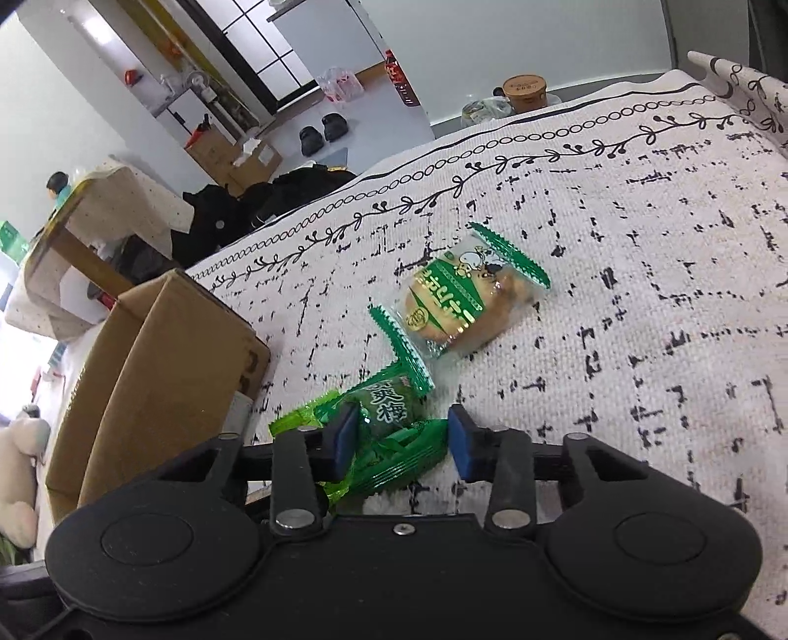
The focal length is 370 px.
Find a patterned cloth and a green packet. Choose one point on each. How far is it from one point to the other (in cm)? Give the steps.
Patterned cloth: pixel (646, 196), depth ~ 15.6 cm
Green packet: pixel (480, 287), depth ~ 16.3 cm
Gap across the image ~ 10.8 cm
Depth gap = 16.3 - 15.6 = 0.7 cm
Straight-line distance = sqrt(gap across the image**2 + depth gap**2) = sqrt(10.8**2 + 0.7**2) = 10.8 cm
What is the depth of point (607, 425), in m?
0.12
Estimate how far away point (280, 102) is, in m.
2.55
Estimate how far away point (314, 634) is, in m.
0.03
